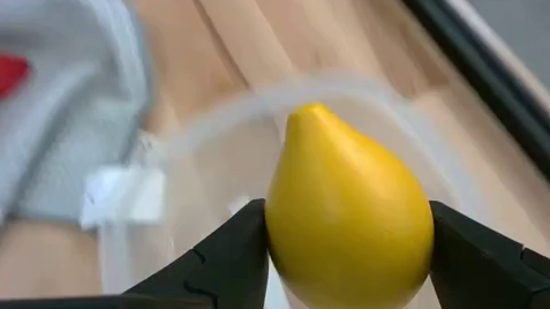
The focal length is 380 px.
The real-world width of the lemon is close to 1.7 inches.
In the comparison between the cloth and the lemon, the closer to the camera is the lemon.
The segment joining the cloth near [61, 130] and the lemon near [348, 212] has a length of 9.3 inches.
